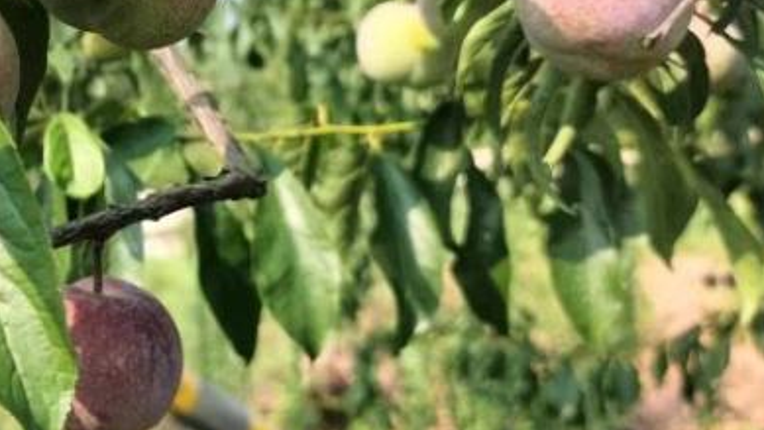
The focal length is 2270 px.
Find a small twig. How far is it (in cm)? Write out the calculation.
Pixel: (332, 130)
Edges: (240, 136), (423, 124)
Apparent size = √((423 - 240)² + (136 - 124)²) = 183 px
Actual size ≈ 7.4 cm
Distance = focal length · actual size / apparent size = 2270 · 7.4 / 183 = 91.8 cm
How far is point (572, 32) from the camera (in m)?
0.624
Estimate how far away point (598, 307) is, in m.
0.817
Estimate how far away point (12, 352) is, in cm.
46.4
